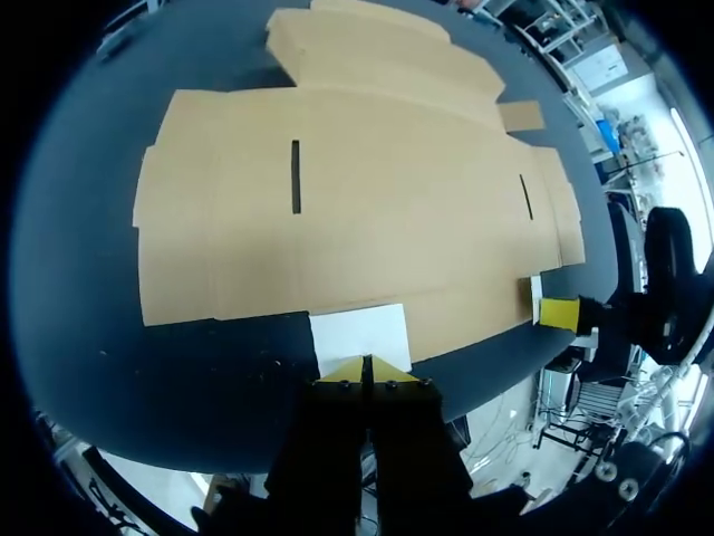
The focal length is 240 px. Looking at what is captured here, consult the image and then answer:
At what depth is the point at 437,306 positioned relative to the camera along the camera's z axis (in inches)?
5.11

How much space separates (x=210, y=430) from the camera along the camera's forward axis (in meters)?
0.085

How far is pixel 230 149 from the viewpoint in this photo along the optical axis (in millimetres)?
99

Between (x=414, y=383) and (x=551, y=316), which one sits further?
(x=551, y=316)

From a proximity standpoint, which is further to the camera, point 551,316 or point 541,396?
point 541,396

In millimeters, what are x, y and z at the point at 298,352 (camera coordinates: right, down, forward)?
(-33, 37, 105)

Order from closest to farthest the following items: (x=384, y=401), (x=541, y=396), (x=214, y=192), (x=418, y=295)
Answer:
(x=384, y=401) < (x=214, y=192) < (x=418, y=295) < (x=541, y=396)

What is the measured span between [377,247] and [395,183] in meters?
0.041

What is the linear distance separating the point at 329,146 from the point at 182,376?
0.148 m

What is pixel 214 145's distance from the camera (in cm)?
9.5

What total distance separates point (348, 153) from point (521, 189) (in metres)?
0.159

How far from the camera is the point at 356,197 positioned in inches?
4.73

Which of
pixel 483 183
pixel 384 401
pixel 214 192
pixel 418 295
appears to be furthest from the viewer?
pixel 483 183

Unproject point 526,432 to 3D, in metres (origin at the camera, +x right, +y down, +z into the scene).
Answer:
(1.227, 1.211, 1.194)

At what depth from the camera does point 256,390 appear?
0.317 ft

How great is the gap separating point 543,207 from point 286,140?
0.235 meters

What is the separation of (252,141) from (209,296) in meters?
0.086

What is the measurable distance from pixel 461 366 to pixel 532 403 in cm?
179.4

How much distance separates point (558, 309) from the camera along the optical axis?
0.451 ft

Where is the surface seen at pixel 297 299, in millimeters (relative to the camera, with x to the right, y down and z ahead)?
(-33, 11, 107)

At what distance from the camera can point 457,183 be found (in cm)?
14.4

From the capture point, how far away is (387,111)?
13.2 cm

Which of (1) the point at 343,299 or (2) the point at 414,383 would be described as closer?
(2) the point at 414,383
